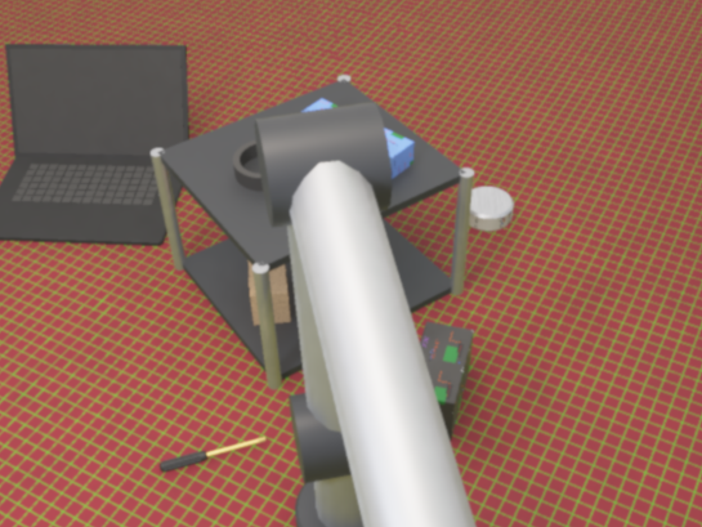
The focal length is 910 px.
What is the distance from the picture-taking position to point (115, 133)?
1713mm

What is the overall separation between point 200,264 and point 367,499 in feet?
3.00

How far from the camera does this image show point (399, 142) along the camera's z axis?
51.08 inches

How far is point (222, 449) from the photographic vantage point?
1235mm

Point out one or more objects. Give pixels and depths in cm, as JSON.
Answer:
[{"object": "laptop", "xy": [89, 143], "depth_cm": 172.2}, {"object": "can", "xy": [490, 209], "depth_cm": 155.6}, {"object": "screwdriver", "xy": [200, 456], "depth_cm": 122.3}]

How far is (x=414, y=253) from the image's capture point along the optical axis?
4.959 feet

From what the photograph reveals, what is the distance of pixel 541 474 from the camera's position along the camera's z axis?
47.69 inches

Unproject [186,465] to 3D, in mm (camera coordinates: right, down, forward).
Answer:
(-223, 274, 1222)

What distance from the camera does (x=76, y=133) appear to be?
5.638 feet

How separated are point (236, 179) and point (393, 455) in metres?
0.74

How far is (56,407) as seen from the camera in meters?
1.30

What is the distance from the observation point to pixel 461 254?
1.40 meters

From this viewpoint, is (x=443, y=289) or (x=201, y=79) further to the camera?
(x=201, y=79)

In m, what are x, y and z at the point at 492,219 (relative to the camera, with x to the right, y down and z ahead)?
(0.236, -0.073, 1.546)

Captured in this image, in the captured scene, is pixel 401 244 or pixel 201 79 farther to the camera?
pixel 201 79

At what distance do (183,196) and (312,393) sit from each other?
0.78 metres

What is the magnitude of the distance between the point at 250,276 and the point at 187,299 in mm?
141
